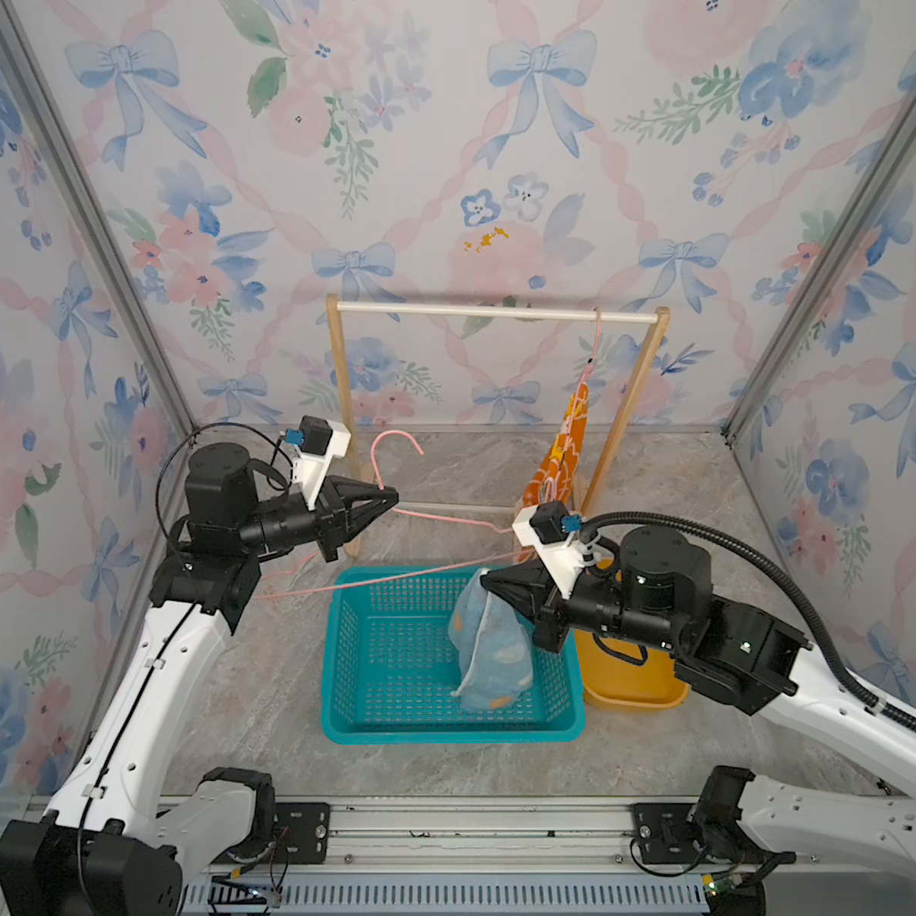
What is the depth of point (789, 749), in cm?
83.2
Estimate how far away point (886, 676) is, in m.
0.86
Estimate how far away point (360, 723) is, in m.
0.85
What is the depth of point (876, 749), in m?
0.44
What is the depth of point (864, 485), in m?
0.90
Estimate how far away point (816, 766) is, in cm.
81.7
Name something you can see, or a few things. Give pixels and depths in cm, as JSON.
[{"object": "wooden hanger rack", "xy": [340, 337], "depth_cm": 78.0}]
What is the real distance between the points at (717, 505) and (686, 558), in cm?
72.7
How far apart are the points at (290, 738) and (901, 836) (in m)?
0.71
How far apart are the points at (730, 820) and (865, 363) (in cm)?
72.9
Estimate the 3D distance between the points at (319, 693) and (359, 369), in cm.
64.2
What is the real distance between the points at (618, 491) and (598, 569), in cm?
61.9
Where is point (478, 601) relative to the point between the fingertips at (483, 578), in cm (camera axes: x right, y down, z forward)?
-0.4, 3.0, 2.3
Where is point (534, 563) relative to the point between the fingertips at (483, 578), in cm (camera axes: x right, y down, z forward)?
5.0, -2.2, -3.8
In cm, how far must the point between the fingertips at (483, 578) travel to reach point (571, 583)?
10.6
